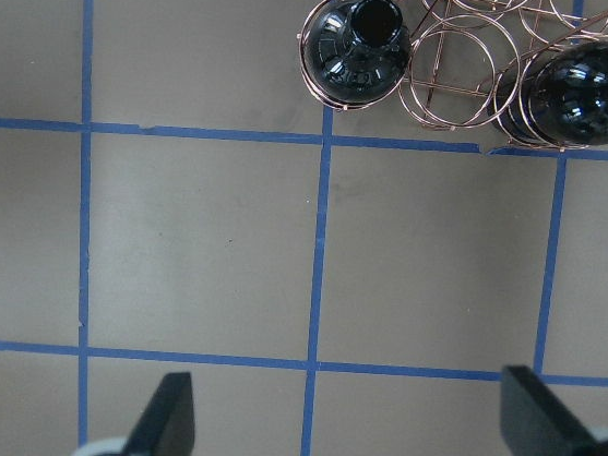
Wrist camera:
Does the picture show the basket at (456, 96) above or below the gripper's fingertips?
above

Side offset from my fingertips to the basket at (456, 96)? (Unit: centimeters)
right: 13.7

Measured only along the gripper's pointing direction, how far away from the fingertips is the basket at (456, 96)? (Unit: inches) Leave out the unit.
13.9

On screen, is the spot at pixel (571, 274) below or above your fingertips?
above

